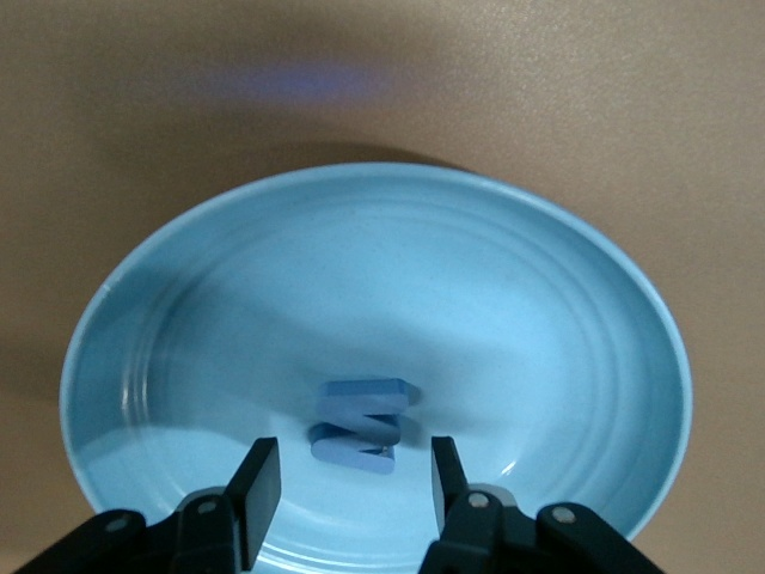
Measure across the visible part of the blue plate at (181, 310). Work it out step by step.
Real size ≈ 17.8 cm
Opposite edges: (63, 368), (689, 368)
Size in pixels = 689 - 63 = 626 px
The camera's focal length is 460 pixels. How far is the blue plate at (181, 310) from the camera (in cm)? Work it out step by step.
Distance from the camera = focal length · real size / size in pixels = 460 · 17.8 / 626 = 13.1 cm
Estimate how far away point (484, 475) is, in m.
0.181
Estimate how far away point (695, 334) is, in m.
0.157
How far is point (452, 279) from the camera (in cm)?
14.2
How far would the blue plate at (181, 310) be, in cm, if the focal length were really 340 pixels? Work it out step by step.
Distance from the camera = focal length · real size / size in pixels = 340 · 17.8 / 626 = 9.7 cm
